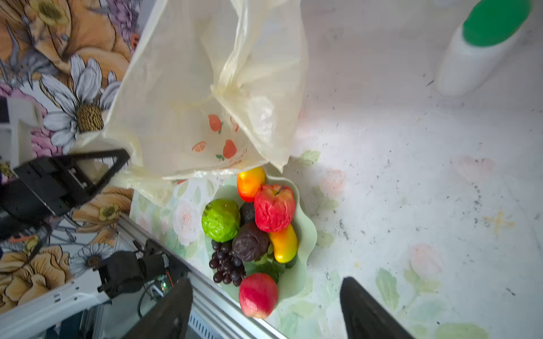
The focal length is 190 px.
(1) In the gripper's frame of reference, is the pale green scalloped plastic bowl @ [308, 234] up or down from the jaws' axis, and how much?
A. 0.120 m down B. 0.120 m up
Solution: A.
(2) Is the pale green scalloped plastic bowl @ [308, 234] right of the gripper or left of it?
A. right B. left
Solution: A.
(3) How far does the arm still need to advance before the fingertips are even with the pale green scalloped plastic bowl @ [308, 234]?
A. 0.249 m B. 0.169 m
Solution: B.
